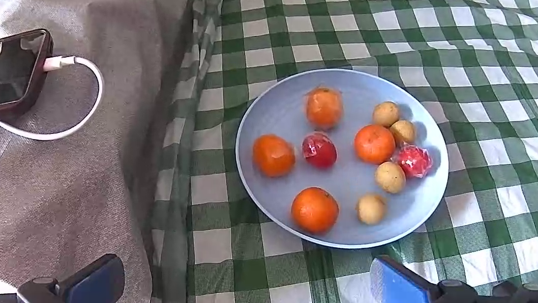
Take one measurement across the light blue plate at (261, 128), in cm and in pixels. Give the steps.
Physical size ~ 19.6 cm
Edges: (238, 129), (445, 188)
Size in the image = sqrt((445 - 238)**2 + (188 - 129)**2) = 215 px
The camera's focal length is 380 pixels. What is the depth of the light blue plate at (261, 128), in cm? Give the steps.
Depth = focal length * physical size / size in the image = 380 * 19.6 / 215 = 34.6 cm
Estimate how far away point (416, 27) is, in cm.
45.2
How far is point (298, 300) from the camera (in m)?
0.287
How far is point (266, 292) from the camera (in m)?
0.292
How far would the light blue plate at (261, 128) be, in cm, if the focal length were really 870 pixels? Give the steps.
Depth = focal length * physical size / size in the image = 870 * 19.6 / 215 = 79.3 cm
